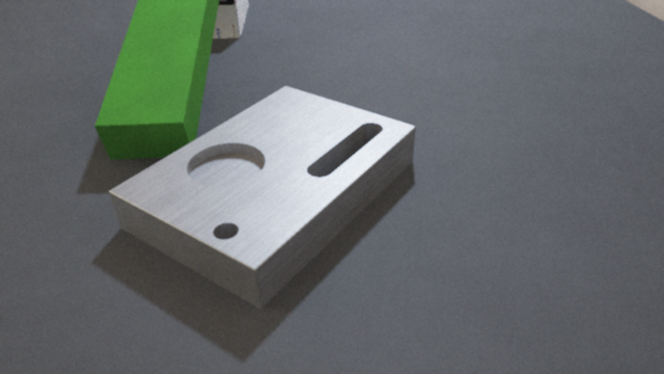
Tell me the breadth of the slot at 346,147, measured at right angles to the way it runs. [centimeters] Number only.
1.5
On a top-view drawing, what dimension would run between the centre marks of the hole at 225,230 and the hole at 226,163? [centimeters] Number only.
6.0
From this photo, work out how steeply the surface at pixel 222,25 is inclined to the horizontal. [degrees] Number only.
90
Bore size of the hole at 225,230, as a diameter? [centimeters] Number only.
1.3
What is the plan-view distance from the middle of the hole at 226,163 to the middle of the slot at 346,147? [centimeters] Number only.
7.1
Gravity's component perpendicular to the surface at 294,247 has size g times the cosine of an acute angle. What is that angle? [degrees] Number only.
90
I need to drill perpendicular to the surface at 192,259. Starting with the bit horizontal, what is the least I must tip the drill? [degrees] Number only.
0
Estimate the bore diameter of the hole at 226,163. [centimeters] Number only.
4.5
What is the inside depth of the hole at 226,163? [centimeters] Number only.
0.7
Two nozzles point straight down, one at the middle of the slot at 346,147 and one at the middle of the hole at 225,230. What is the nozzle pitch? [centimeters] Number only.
9.6
